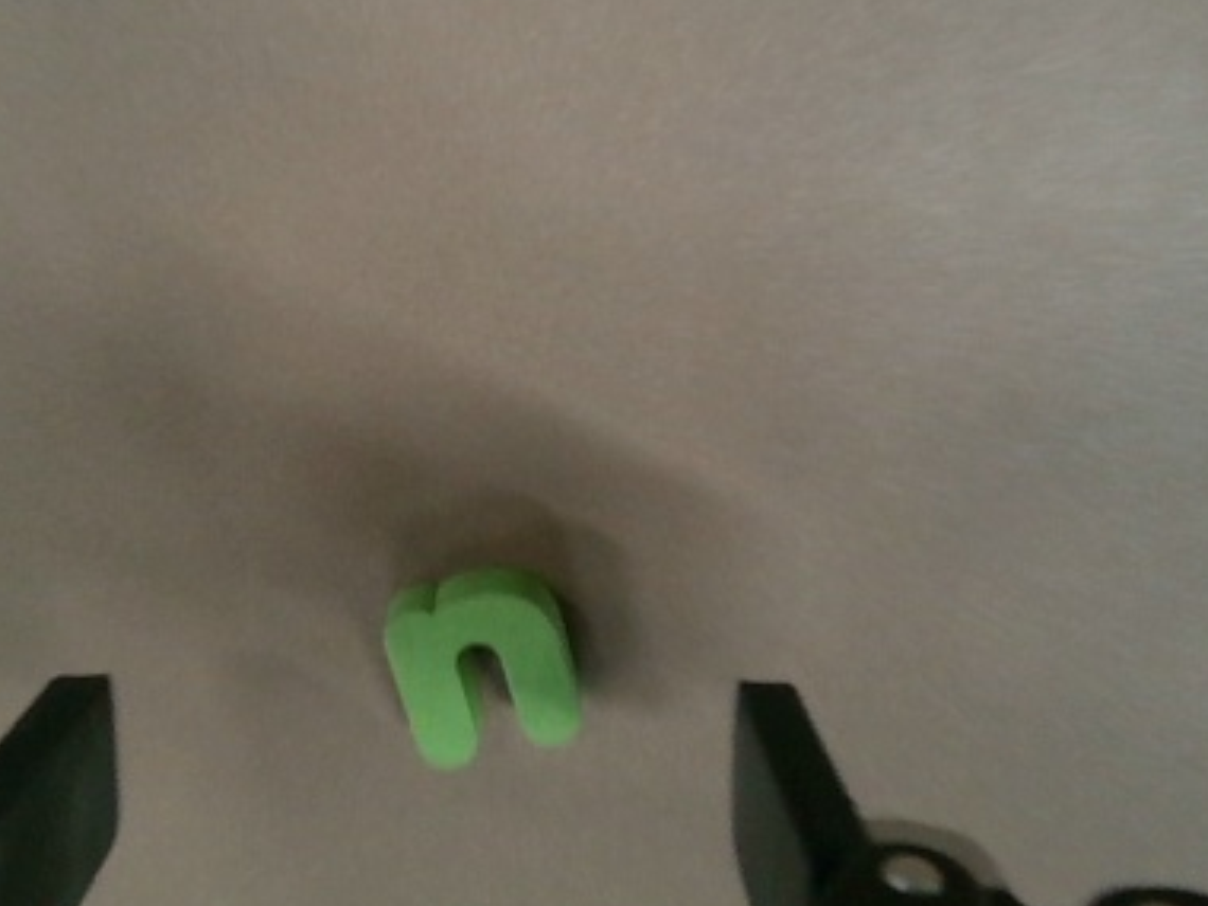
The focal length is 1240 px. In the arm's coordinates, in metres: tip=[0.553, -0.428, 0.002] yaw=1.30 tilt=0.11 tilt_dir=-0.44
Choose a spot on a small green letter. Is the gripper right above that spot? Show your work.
Small green letter: pixel (507, 611)
Where the gripper would land: (422, 762)
Gap right in the picture ≈ 0.012 m
Gap up in the picture ≈ 0.022 m
Picture right, in the arm's axes = (cos(yaw), sin(yaw)) = (cos(1.30), sin(1.30)) = (0.267, 0.964)
Picture up, in the arm's axes = (-sin(yaw), cos(yaw)) = (-0.964, 0.267)
Move = gap right × picture right + gap up × picture up = 0.012 × (0.267, 0.964) + 0.022 × (-0.964, 0.267) = (-0.018, 0.017) m
Target = tip + move = (0.553, -0.428) + (-0.018, 0.017) = (0.535, -0.411) m
Length of the move = √((-0.018)² + 0.017²) = 0.025 m
Lined up (within 0.02 m)? 0.025 ≥ 0.02, so no
